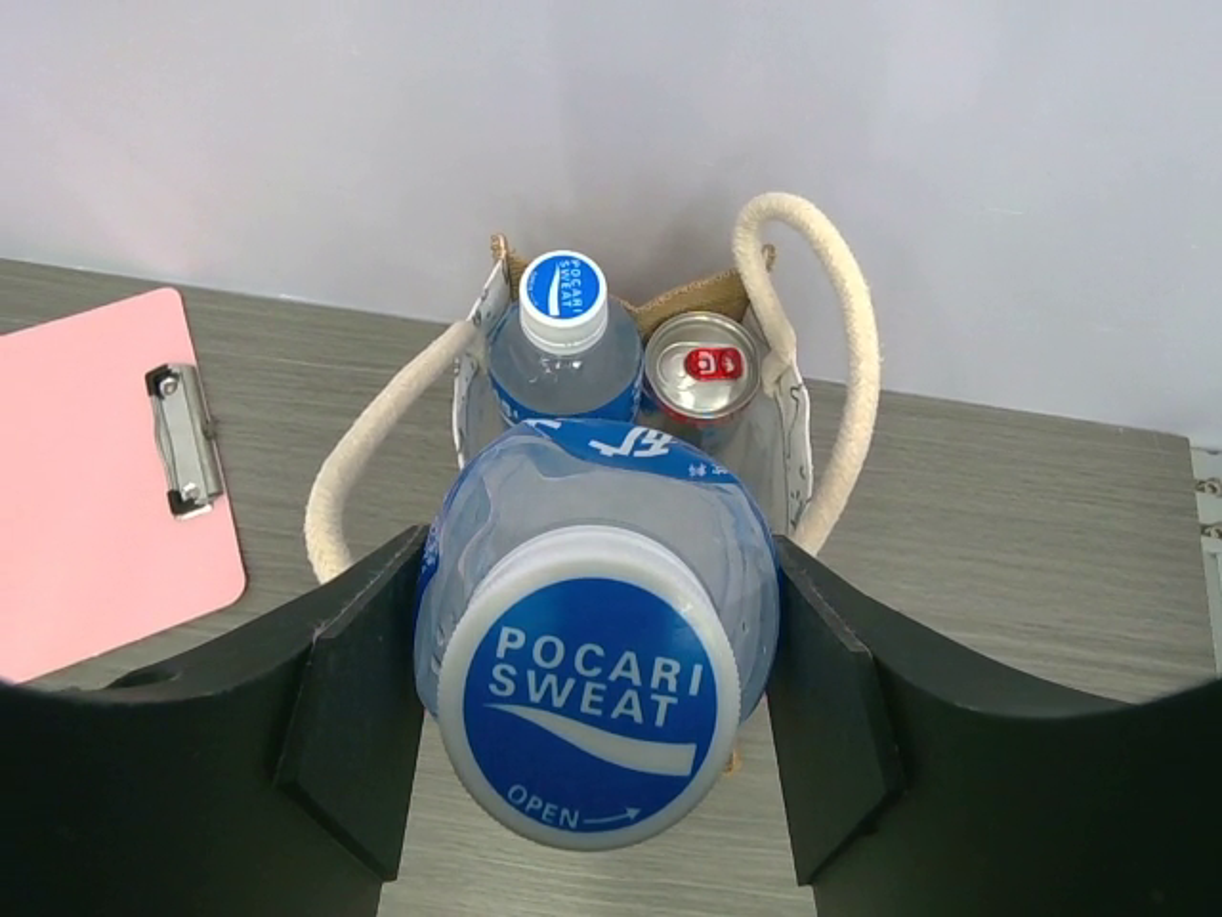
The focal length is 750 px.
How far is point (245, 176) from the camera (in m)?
0.371
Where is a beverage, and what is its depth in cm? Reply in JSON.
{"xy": [602, 669], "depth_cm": 9.1}
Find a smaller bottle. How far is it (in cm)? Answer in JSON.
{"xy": [566, 335], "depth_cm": 25.2}
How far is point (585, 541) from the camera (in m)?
0.094
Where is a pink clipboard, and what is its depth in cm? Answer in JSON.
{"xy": [96, 478], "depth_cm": 43.2}
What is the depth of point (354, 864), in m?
0.096
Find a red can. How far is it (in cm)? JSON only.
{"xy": [703, 367], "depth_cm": 32.5}
